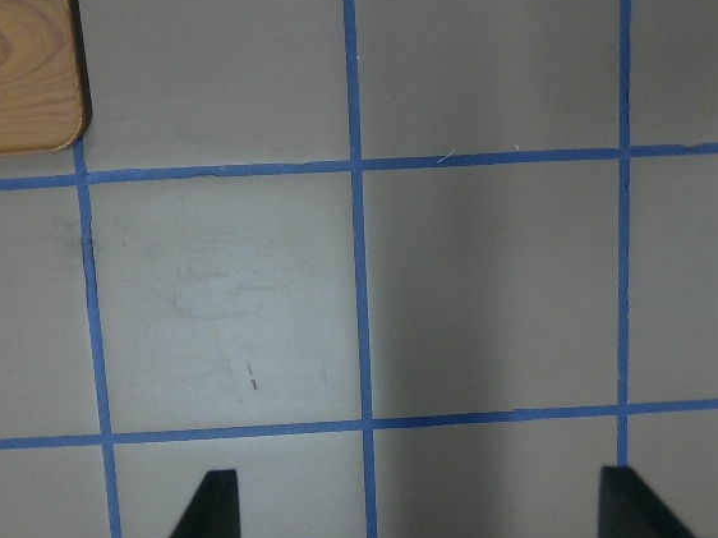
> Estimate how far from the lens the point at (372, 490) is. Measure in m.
Its depth is about 0.560 metres.
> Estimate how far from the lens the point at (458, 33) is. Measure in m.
Its depth is about 0.511 metres.
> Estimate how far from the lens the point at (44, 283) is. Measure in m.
Its depth is about 0.534 metres.
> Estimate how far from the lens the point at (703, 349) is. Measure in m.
Its depth is about 0.547 metres.
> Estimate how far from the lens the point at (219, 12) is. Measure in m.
Its depth is about 0.507 metres.
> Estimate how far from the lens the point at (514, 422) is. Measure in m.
Its depth is about 0.554 metres.
